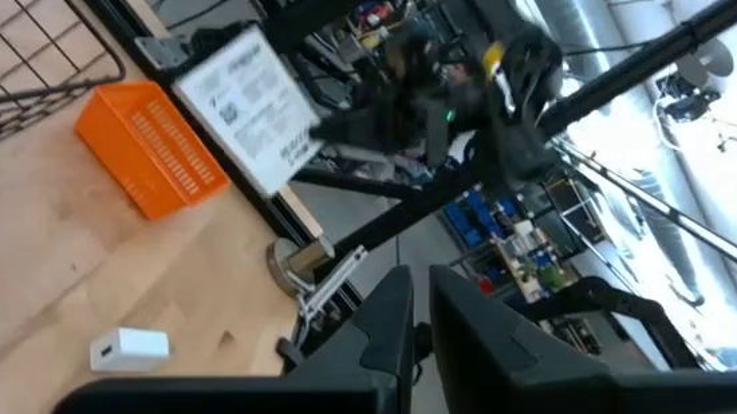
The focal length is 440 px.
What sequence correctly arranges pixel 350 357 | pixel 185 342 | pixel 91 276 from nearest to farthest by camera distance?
pixel 350 357 → pixel 91 276 → pixel 185 342

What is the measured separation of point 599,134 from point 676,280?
59.78 inches

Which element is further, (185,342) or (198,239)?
(198,239)

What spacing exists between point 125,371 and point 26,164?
0.20 meters

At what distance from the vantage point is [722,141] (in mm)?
3311

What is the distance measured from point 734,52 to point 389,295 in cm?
402.4

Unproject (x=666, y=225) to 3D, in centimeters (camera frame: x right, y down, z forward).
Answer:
(265.1, 16.7, 377.2)

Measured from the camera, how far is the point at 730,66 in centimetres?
287.2

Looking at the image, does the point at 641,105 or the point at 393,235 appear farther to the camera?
the point at 641,105

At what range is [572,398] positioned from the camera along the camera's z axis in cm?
4.3

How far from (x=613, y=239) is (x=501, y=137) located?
4227 mm

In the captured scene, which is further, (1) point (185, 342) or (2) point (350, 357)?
(1) point (185, 342)

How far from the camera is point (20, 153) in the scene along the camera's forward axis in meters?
0.38

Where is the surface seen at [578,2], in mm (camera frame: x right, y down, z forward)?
(1753, -1715, 3547)

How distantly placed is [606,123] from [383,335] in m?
4.48

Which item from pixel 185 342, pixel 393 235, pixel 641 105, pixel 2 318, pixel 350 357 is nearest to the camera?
pixel 350 357

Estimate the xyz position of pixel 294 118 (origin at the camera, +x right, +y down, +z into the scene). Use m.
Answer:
(-0.067, -0.080, 0.394)

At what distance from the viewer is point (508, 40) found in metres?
0.43

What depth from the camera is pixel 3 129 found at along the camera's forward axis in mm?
366

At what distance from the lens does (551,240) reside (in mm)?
4062

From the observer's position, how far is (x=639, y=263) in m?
4.00

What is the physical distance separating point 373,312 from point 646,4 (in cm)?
416.1

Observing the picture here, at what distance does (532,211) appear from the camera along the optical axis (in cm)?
411.4
